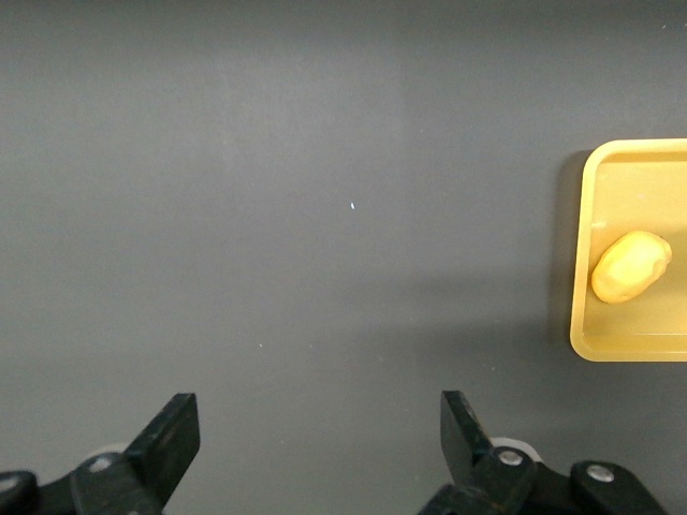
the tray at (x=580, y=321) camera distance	50.3 cm
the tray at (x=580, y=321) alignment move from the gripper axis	right: 29.4 cm, then down: 4.0 cm
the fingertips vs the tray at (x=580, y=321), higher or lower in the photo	lower
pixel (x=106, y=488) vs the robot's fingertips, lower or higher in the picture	lower
